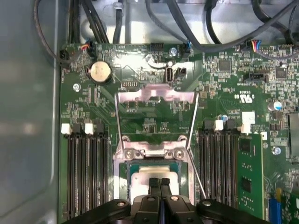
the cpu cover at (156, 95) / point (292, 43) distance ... 15 cm.
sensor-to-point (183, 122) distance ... 18 cm.
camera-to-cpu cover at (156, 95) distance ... 18 cm.
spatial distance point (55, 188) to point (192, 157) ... 13 cm.
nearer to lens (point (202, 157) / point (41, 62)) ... Point (41, 62).
